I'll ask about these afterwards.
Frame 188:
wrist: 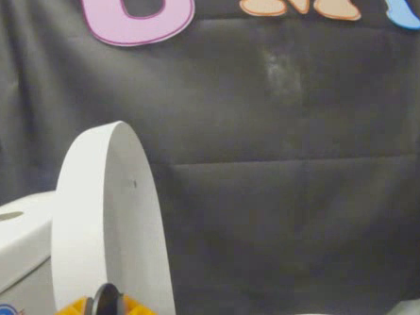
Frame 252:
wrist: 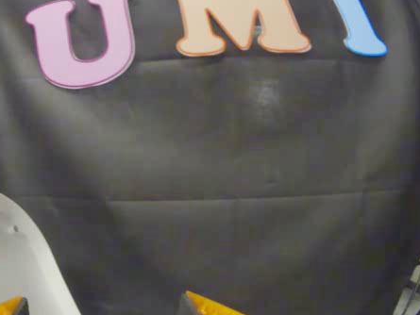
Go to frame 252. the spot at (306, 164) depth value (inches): 30.5
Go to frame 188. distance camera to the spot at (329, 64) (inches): 28.6
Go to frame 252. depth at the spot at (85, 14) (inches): 28.6
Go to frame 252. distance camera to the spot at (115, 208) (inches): 29.0
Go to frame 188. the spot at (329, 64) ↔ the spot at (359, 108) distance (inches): 5.6
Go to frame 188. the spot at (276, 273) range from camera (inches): 29.6
